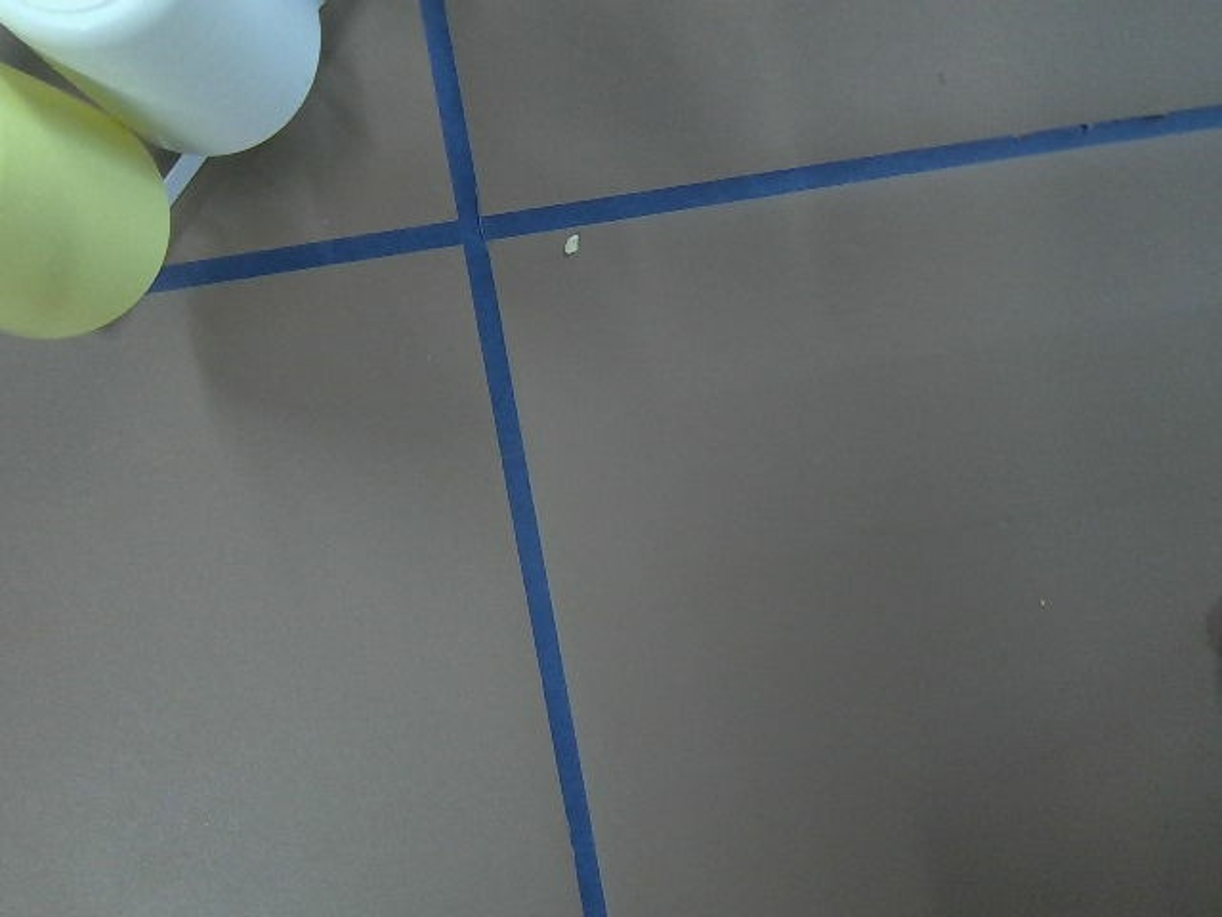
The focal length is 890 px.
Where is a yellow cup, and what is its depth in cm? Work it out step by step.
Pixel: (83, 191)
Edge pixels: (84, 104), (84, 331)
Span in pixels = 331 - 104 = 227 px
Physical span ≈ 6.6 cm
Distance from the camera = focal length × physical span / span in pixels = 890 × 6.6 / 227 = 25.9 cm
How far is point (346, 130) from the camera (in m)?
0.359
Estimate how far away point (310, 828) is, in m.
0.374
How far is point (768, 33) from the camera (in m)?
0.370
